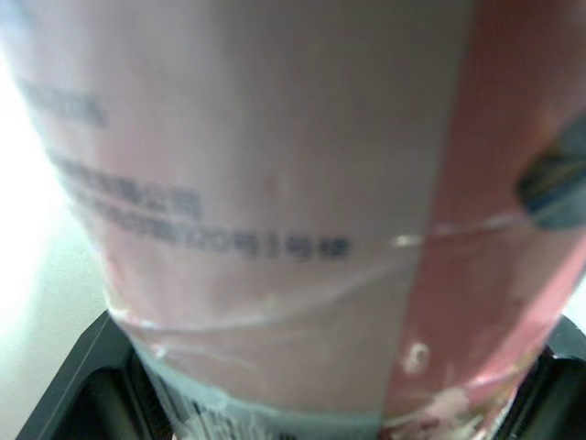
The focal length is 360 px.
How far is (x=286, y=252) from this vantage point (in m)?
0.064

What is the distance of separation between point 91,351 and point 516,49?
9.1 centimetres

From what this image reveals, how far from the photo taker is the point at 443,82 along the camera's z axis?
61 millimetres

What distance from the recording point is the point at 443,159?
0.212ft

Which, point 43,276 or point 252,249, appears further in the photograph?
point 43,276

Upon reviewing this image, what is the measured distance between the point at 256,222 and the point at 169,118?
0.082 ft

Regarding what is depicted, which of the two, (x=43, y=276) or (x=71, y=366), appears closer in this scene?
(x=71, y=366)

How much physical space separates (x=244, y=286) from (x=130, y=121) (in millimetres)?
40

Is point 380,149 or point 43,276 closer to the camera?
point 380,149

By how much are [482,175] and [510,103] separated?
14 mm

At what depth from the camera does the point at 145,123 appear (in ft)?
0.226

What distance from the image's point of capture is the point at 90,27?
0.217 ft

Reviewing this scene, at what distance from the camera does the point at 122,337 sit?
6.0 centimetres

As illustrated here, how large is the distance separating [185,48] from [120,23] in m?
0.014

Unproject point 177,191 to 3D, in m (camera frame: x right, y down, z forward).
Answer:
(-0.023, -0.006, 0.069)

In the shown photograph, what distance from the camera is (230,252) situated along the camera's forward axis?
67mm

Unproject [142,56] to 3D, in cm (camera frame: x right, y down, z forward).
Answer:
(-2.7, -2.9, 6.4)

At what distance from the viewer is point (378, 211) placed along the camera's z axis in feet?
0.205

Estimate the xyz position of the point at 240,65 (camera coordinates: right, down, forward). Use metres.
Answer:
(-0.009, -0.025, 0.059)

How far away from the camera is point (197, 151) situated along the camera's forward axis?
0.214ft
